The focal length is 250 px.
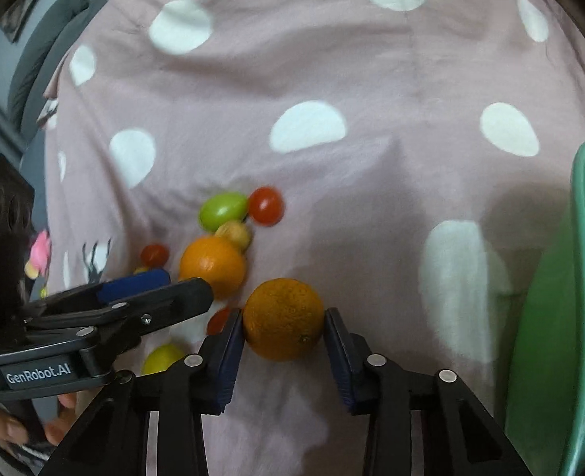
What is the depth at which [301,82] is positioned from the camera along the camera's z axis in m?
0.20

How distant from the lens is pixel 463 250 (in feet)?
0.30

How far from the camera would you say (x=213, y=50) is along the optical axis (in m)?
0.17

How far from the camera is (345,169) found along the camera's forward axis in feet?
0.55

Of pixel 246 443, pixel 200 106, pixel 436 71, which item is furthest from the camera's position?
pixel 200 106

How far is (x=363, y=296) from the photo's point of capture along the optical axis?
119 millimetres

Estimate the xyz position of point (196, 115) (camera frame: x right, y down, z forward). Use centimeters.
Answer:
(-9.9, -12.9, 21.9)

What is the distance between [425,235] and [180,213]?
8.47 inches

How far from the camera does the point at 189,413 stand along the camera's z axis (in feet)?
0.15

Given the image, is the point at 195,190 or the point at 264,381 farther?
the point at 195,190

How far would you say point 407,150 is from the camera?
0.14 metres

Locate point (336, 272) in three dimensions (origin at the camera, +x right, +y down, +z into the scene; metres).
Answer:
(0.025, 0.020, 0.139)

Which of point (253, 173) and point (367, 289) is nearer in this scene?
point (367, 289)

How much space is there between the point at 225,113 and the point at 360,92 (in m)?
0.13

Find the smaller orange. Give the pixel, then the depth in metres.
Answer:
(284,318), 0.099 metres

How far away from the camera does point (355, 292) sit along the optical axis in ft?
0.41

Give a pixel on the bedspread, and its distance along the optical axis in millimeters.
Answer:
(366, 58), 169 millimeters

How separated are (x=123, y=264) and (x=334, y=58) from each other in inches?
11.10

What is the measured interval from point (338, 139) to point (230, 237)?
112mm

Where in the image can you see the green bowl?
(556, 336)
